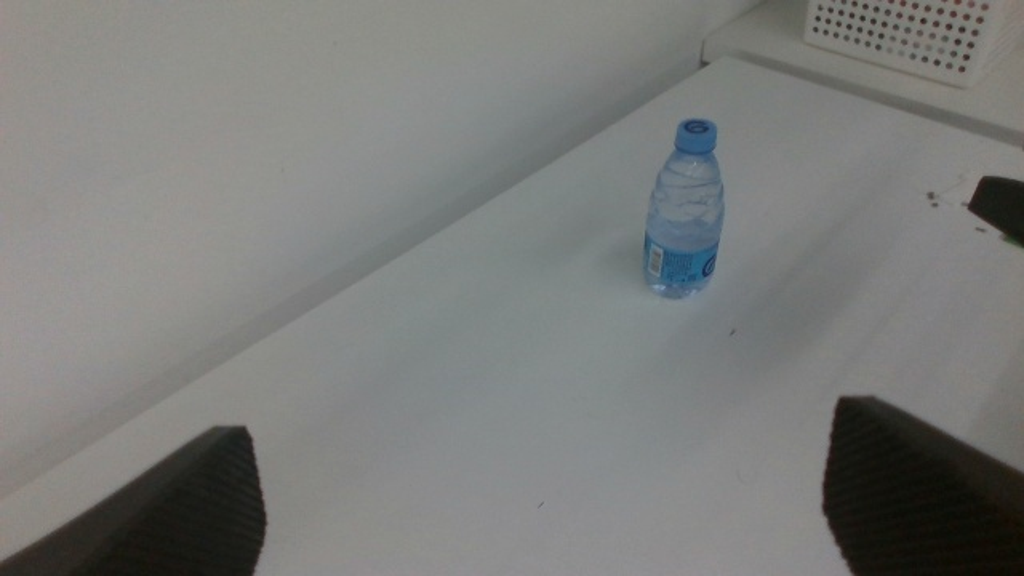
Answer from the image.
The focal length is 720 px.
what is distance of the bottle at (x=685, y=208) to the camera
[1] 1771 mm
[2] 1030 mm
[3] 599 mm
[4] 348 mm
3
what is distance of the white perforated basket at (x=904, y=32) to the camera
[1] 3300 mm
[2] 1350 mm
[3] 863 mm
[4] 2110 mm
3
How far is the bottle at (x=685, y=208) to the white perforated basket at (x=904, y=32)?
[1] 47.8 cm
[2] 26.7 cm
1
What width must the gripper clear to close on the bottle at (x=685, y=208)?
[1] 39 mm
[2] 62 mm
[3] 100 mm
2
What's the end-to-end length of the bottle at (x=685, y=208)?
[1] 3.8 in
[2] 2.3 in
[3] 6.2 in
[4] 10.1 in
3
